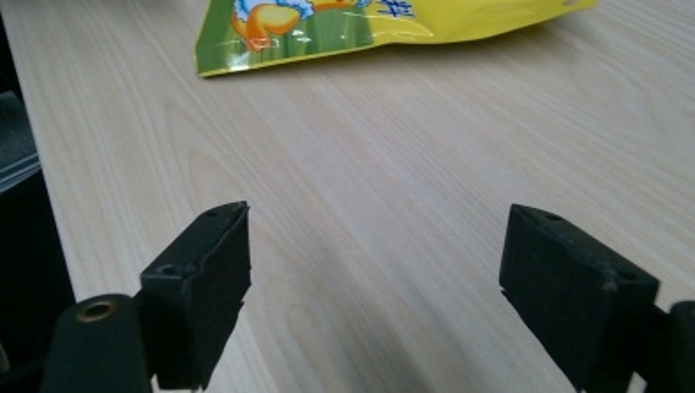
Depth to the surface at 228,81, please. Answer: 0.213 m.
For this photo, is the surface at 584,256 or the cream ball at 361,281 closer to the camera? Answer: Cream ball not visible.
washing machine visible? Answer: No.
How far from the camera would you say the pouch at 380,16 is? Answer: 0.201 m.
